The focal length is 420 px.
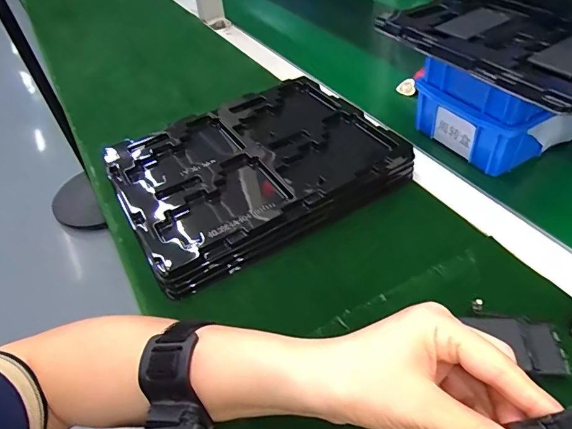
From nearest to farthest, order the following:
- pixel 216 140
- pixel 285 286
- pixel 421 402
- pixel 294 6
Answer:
1. pixel 421 402
2. pixel 285 286
3. pixel 216 140
4. pixel 294 6

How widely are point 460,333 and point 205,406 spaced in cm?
15.3

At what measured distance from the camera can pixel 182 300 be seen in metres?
0.361

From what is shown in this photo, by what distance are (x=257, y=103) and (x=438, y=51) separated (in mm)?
214

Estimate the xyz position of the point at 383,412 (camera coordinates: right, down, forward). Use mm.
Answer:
(48, 98, 207)

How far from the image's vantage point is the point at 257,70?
0.781 metres

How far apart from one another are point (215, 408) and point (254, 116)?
0.342 meters

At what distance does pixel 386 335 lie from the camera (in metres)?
0.222

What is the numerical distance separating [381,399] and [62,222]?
1493mm

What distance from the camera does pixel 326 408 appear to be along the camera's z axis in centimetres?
21.7

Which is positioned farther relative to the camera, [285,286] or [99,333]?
[285,286]

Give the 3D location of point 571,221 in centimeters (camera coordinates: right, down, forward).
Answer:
(31.5, 0.7, 46.0)

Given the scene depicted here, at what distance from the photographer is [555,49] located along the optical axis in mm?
355

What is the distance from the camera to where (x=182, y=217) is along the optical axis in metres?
0.399

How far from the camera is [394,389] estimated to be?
0.204 meters

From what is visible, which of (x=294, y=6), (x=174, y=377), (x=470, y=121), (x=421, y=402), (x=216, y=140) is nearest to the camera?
(x=421, y=402)

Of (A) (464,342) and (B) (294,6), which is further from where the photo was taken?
(B) (294,6)

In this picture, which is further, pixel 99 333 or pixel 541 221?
pixel 541 221

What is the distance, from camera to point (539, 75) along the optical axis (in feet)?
1.085

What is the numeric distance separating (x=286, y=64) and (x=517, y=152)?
50.5cm

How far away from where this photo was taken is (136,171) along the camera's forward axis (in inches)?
17.71

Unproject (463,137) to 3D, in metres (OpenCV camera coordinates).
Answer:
(0.194, -0.084, 0.455)

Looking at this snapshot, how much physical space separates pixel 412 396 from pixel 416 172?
0.276 m
